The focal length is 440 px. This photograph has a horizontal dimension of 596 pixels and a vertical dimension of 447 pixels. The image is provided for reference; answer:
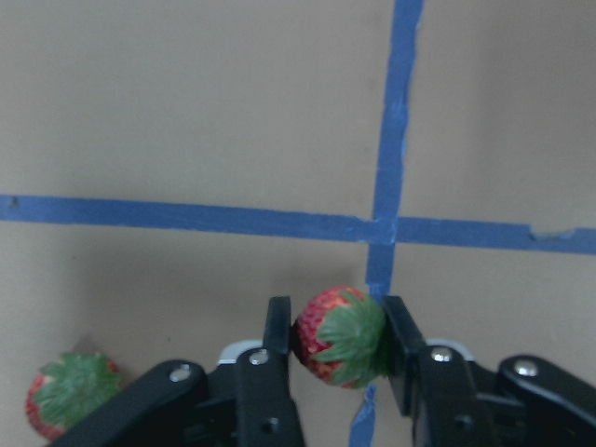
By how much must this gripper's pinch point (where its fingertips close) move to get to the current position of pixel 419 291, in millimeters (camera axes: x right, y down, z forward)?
(32, -12, 5)

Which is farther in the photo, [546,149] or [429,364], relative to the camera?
[546,149]

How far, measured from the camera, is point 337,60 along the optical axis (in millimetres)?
150

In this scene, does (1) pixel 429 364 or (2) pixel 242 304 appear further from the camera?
(2) pixel 242 304

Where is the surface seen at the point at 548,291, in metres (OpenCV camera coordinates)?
(0.092, 0.026, 0.164)

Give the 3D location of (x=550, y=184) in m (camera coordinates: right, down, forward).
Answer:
(0.089, -0.013, 0.157)

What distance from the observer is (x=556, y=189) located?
15.7 cm

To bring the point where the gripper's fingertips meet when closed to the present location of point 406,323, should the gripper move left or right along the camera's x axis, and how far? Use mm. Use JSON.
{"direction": "right", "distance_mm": 20}

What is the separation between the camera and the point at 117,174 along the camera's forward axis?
0.519 ft

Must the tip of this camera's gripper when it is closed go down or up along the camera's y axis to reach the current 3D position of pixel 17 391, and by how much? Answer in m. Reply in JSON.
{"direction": "down", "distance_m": 0.030}

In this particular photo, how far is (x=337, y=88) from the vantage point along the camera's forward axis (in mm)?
152

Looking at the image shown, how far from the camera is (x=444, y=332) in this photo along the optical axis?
16.7cm

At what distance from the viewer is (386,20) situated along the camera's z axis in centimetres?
14.7

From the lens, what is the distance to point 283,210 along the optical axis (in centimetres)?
15.9

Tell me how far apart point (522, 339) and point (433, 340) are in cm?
3.9

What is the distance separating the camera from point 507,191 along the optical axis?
0.516 feet

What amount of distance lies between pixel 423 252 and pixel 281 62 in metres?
0.085

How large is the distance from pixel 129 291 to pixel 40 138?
0.211 feet

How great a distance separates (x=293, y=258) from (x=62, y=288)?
89mm

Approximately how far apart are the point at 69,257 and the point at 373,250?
0.115 metres

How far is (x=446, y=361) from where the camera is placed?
0.109m

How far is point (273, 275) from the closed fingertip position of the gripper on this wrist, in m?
0.030

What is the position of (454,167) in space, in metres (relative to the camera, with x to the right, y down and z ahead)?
(0.054, -0.020, 0.156)
